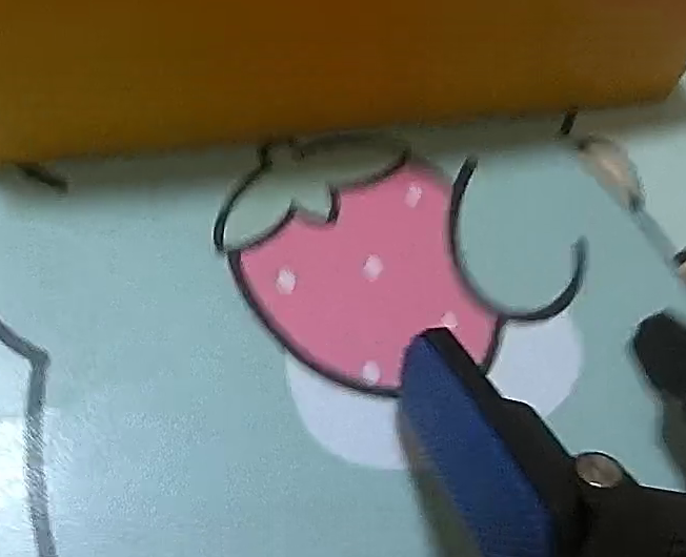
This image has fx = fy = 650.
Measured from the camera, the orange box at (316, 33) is 14.1 centimeters away.
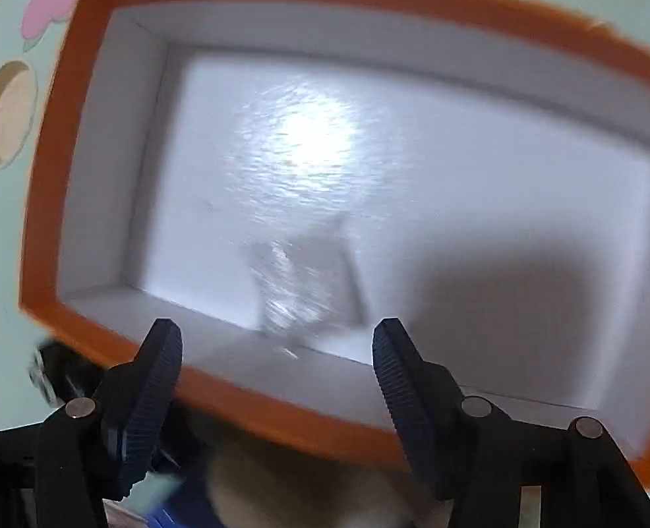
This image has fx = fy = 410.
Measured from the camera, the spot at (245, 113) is 18.9 centimeters away.
